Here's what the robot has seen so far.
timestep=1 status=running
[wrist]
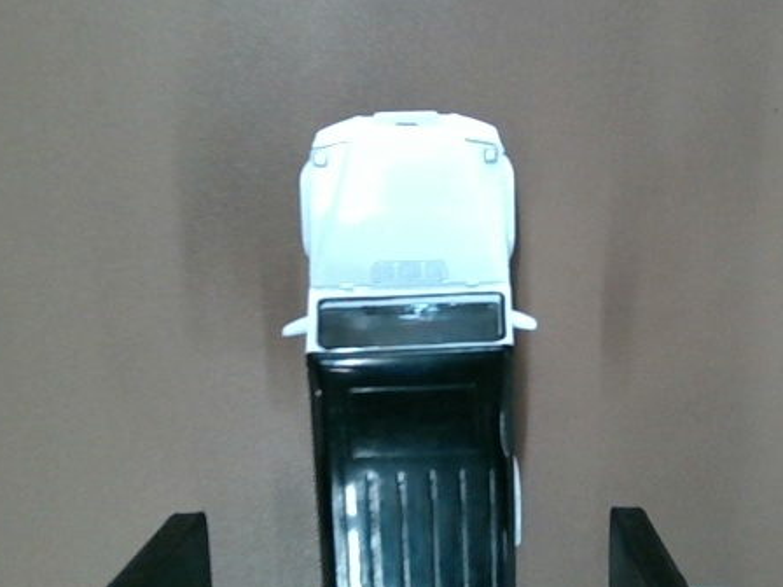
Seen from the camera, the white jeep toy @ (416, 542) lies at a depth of 144 millimetres.
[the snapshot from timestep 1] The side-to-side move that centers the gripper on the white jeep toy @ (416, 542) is 2 millimetres to the right.
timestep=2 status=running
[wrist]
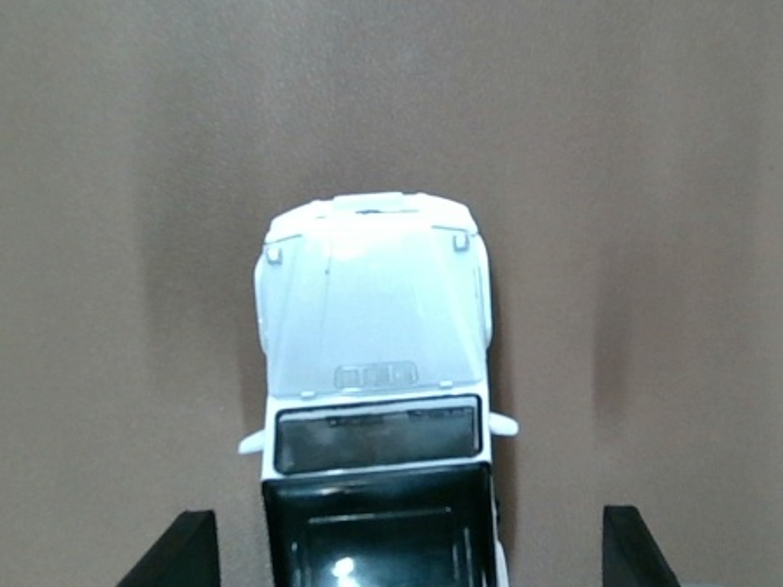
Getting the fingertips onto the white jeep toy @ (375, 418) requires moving 6 millimetres to the left, 35 millimetres up and 27 millimetres back.
